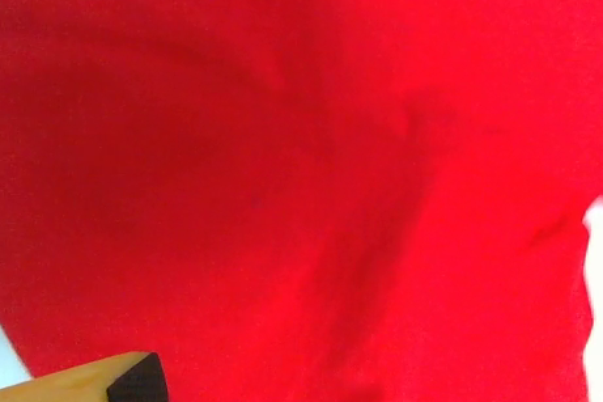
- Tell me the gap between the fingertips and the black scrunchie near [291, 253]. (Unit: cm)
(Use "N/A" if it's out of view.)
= N/A
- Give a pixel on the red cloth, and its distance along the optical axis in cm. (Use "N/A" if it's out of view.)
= [351, 135], 15.8 centimetres
